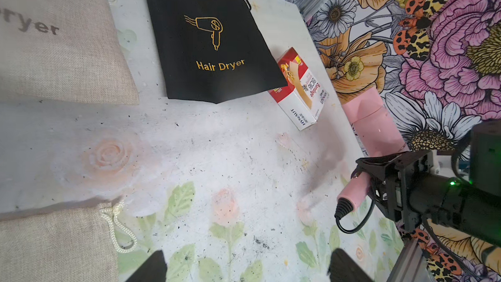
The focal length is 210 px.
1. With respect to the gripper's fingertips, which is closer: the beige pouch @ (36, 36) or the red bandage box @ (300, 99)?
The beige pouch.
2. Measured from the camera's view, what's the offset of the black pouch @ (218, 63) from the red bandage box @ (300, 99) in left/right, up/down and forward/back? (Unit: cm) Round it.
Left: 15 centimetres, up: 5 centimetres, back: 5 centimetres.
